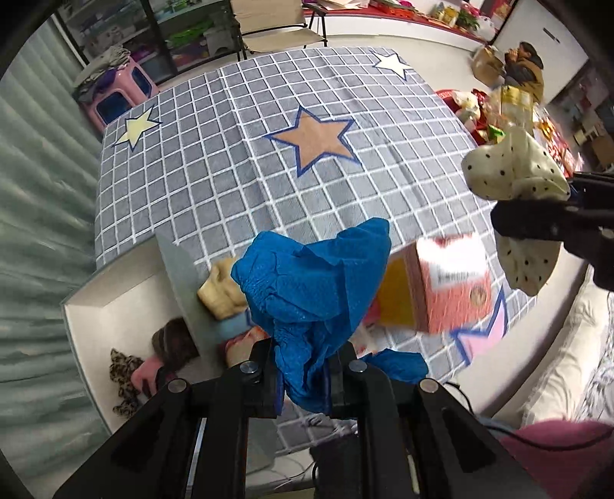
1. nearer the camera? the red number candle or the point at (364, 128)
There isn't a red number candle in this view.
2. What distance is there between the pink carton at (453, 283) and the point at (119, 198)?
50.0 centimeters.
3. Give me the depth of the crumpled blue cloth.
8.1 centimeters.
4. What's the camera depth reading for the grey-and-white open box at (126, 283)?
27.5 centimeters.
